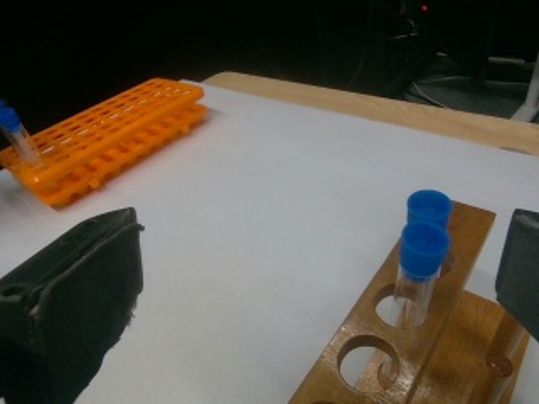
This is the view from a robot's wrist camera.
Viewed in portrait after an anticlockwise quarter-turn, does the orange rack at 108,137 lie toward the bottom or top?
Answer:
bottom
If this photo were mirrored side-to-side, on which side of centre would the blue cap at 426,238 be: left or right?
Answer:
left
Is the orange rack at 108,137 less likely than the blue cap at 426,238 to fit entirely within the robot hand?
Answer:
yes
